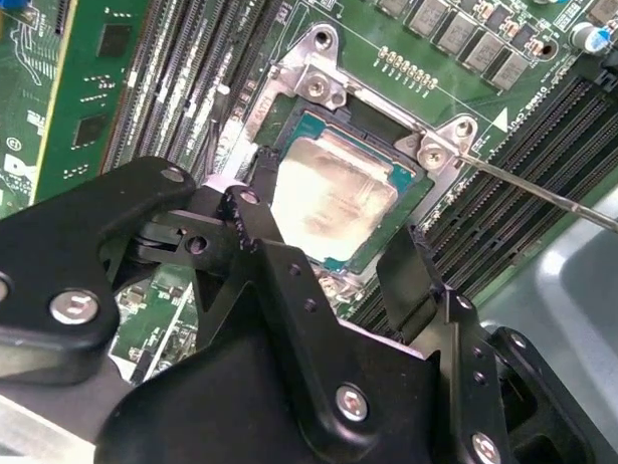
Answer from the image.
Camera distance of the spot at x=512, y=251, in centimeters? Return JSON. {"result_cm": 16.2}
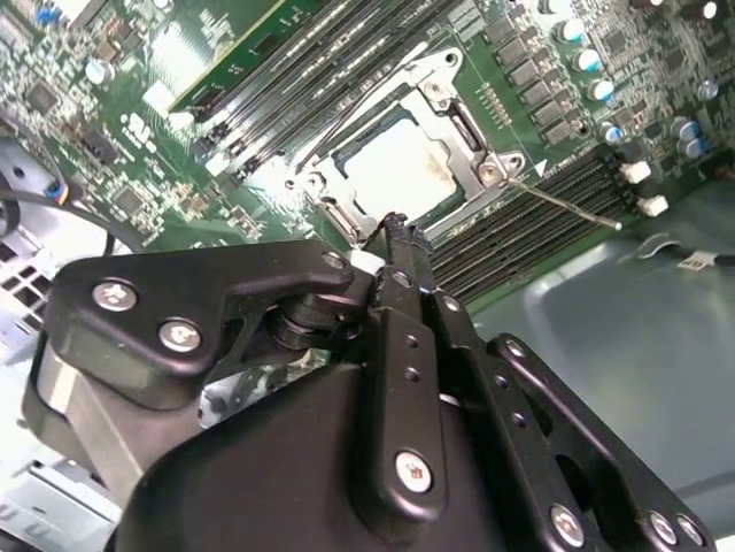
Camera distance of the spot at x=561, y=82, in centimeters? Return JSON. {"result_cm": 19.7}
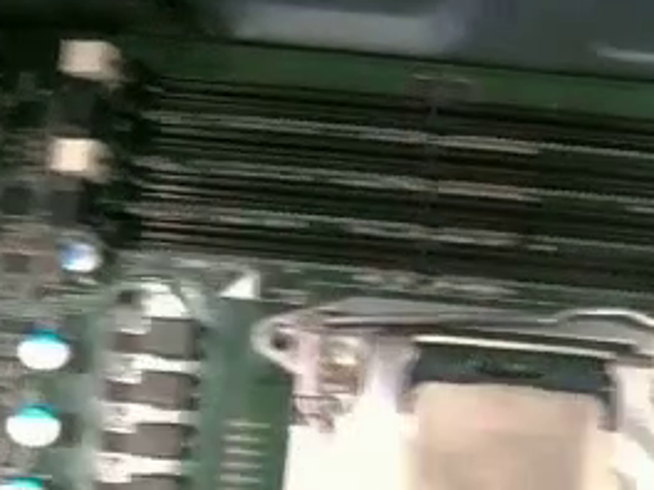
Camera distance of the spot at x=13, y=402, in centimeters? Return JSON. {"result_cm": 20.4}
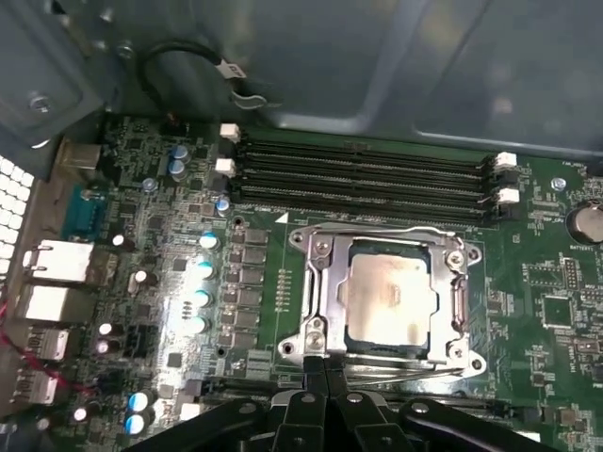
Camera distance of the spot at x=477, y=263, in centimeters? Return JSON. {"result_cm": 19.8}
